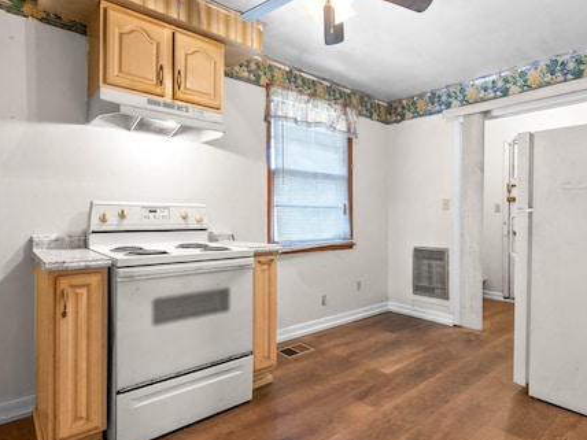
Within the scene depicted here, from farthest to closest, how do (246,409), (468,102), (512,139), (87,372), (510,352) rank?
(512,139), (468,102), (510,352), (246,409), (87,372)

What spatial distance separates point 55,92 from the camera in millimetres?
2217

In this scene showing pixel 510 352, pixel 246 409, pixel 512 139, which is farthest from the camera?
pixel 512 139

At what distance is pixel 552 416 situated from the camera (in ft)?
7.46

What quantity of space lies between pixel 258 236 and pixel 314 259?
2.40ft

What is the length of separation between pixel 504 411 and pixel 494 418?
12 centimetres

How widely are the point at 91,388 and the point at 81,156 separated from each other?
1.31 metres

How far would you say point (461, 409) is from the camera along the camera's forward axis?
2.33 metres

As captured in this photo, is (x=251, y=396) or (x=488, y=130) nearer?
(x=251, y=396)

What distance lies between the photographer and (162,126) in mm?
2508

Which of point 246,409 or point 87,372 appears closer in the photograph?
point 87,372

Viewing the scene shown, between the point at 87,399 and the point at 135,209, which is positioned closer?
the point at 87,399

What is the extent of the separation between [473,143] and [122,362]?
3555mm

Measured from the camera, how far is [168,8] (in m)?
2.24

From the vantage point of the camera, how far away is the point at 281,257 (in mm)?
3464

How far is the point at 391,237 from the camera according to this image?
15.0 feet

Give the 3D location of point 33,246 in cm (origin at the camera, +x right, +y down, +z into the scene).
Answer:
(-145, 14, 214)

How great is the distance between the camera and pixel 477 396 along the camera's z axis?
248 cm

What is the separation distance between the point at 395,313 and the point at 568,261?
2.32 m

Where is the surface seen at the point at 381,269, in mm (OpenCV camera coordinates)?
(1002, 559, 4486)

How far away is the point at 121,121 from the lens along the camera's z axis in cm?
238

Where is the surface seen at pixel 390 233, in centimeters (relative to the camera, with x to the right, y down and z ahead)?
(112, 16, 457)

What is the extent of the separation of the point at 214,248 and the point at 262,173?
112 centimetres
